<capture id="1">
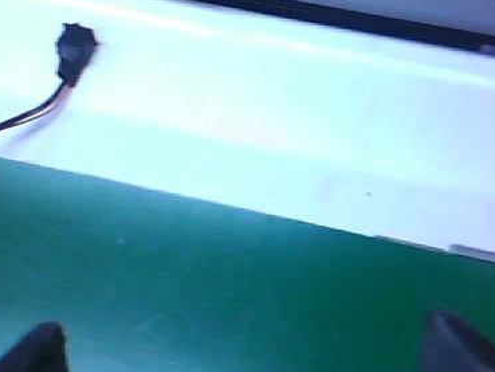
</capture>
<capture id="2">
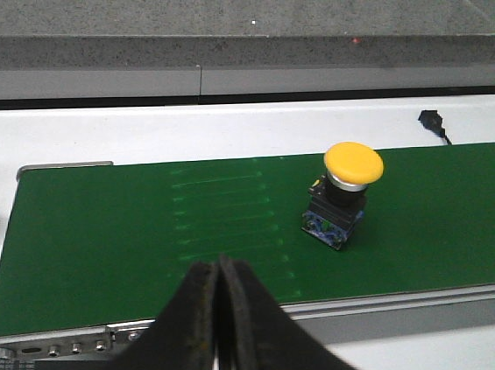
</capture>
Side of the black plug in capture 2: right.
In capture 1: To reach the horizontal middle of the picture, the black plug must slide right.
